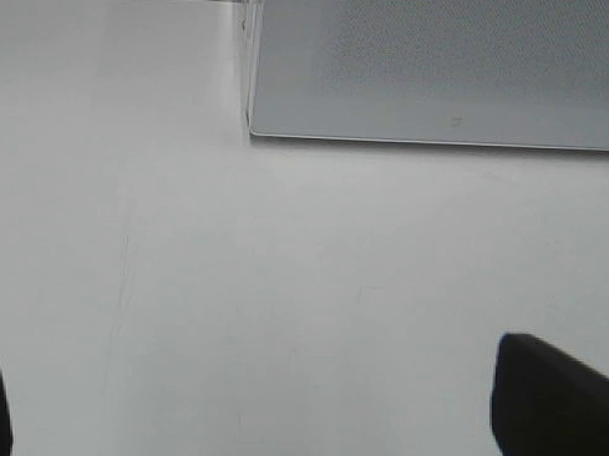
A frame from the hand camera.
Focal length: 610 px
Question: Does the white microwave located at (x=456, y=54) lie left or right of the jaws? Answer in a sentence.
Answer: To center on the white microwave located at (x=456, y=54), the arm must translate right.

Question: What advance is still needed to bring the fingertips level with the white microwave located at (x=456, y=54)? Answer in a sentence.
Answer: Depth-wise, along the approach, the white microwave located at (x=456, y=54) lies in front of the fingers by 39.5 centimeters.

